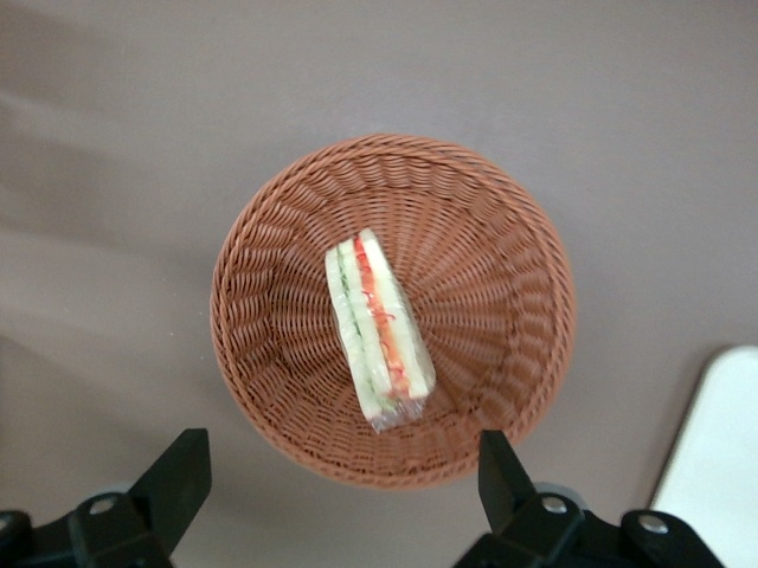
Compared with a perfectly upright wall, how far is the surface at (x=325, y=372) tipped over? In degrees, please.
About 84°

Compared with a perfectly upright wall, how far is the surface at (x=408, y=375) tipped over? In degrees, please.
About 56°

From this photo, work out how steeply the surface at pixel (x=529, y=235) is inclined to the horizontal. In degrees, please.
About 66°

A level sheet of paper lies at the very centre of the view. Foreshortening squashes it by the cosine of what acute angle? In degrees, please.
About 9°

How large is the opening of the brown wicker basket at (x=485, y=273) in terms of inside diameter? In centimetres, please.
About 27.4cm

